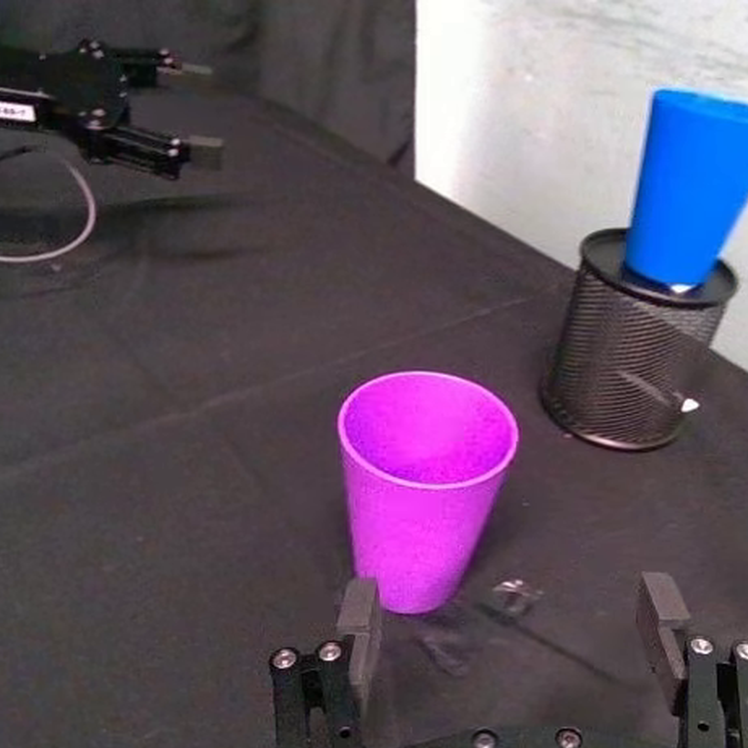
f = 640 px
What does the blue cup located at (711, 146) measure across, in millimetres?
50

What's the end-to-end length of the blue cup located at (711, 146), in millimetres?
95

